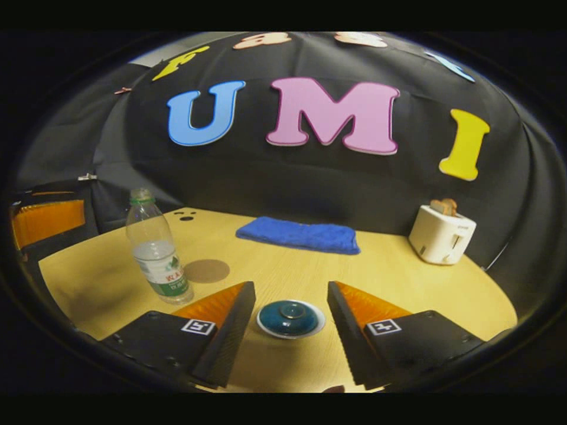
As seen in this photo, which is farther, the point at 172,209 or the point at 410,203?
the point at 172,209

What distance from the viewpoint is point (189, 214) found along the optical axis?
636 mm

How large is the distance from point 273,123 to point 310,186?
9.87 inches

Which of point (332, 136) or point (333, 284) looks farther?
point (332, 136)

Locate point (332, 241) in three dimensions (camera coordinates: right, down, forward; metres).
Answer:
(0.133, 0.089, 0.467)

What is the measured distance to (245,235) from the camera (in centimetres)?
48.2

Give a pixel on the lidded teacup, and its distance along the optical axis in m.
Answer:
(290, 317), 0.174 m

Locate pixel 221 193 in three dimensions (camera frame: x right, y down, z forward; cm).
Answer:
(-23.3, -8.5, 63.9)

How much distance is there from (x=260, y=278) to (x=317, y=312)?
154mm

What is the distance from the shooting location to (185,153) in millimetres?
584

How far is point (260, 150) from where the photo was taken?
1.711 feet

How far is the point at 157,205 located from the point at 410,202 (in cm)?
99.2

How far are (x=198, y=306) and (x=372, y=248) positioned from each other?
0.485 meters

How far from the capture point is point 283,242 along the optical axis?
1.499ft

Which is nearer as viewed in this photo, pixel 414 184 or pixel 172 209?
pixel 414 184

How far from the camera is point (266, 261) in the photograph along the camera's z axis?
37.8 cm

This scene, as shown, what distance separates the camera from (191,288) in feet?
0.778

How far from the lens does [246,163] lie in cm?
55.6
